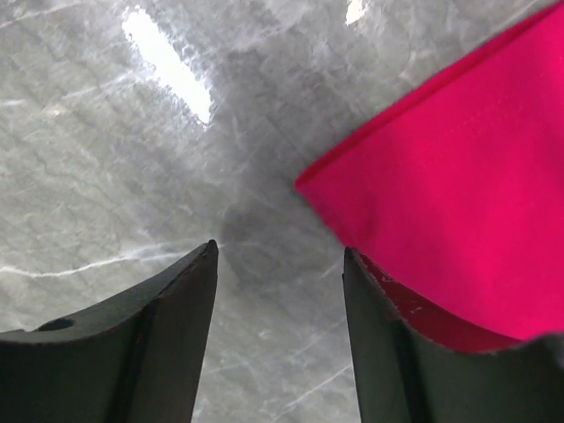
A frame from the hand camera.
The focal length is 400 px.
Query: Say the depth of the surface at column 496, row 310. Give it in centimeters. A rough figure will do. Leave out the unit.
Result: 17
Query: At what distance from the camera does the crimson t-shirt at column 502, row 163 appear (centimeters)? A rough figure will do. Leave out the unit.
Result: 14
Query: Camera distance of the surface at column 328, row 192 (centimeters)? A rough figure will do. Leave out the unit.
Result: 15
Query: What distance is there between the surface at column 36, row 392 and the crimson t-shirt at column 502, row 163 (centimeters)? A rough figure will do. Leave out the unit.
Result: 15
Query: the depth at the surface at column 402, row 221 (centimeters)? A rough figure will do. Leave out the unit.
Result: 15
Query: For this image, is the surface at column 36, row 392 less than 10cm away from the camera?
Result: Yes
